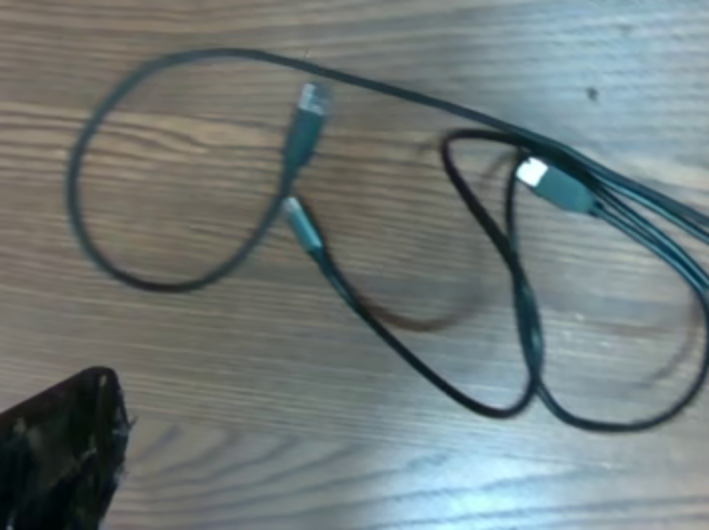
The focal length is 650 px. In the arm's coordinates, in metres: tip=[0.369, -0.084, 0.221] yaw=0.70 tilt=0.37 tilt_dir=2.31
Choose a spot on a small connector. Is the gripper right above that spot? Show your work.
Small connector: at (551, 183)
Going straight down, the gripper lands at: (453, 204)
Gap right in the image ≈ 0.047 m
Gap up in the image ≈ 0.012 m
Image right, in the arm's axes = (cos(yaw), sin(yaw)) = (cos(0.70), sin(0.70)) = (0.765, 0.644)
Image up, in the arm's axes = (-sin(yaw), cos(yaw)) = (-0.644, 0.765)
Move = gap right · image right + gap up · image up = 0.047 · (0.765, 0.644) + 0.012 · (-0.644, 0.765) = (0.028, 0.039) m
Target = tip + move = (0.369, -0.084) + (0.028, 0.039) = (0.397, -0.045) m
Length of the move = √(0.028² + 0.039²) = 0.048 m
Lined up (within 0.02 m)? 0.048 ≥ 0.02, so no
